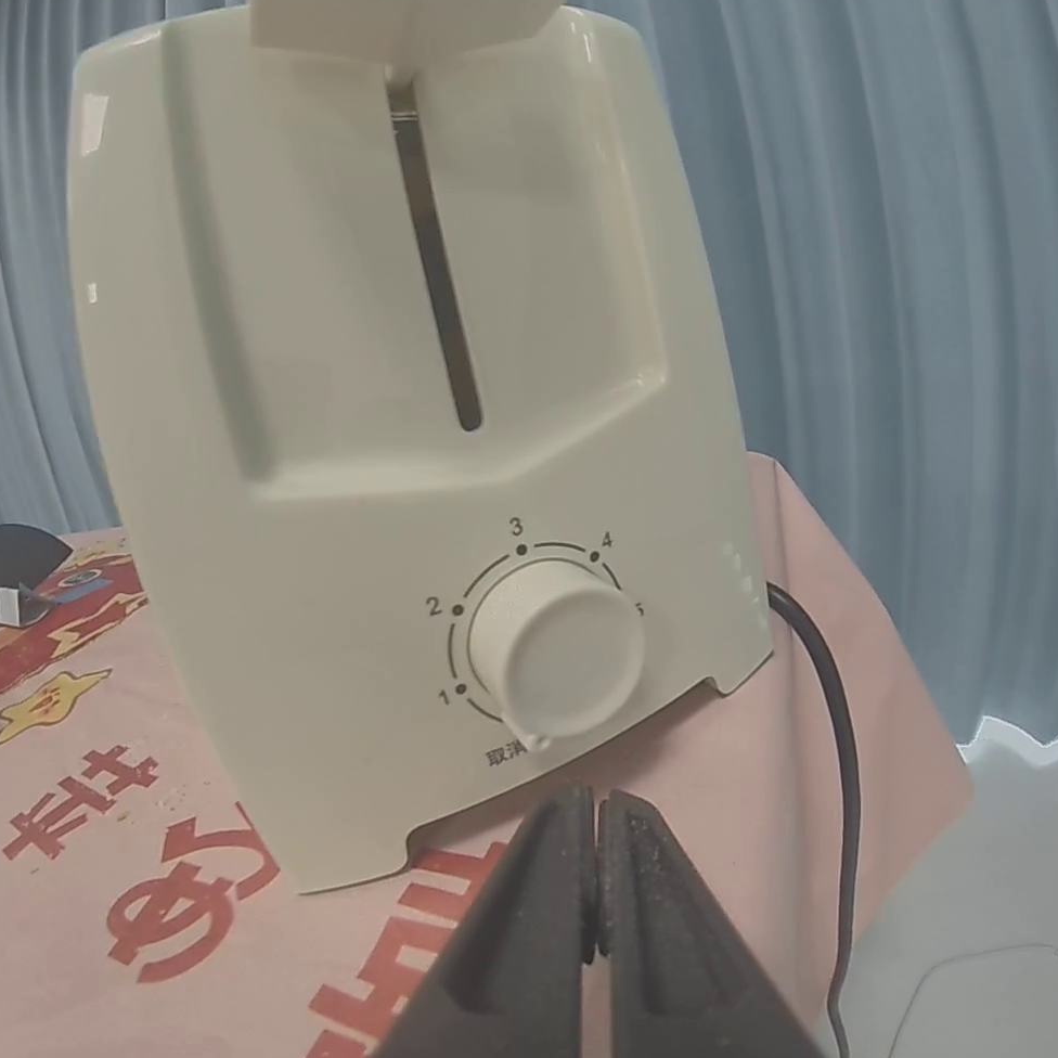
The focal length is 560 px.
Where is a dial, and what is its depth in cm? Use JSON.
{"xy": [554, 646], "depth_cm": 9.1}
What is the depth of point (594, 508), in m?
0.103
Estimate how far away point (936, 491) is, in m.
0.806
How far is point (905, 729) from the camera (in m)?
0.281
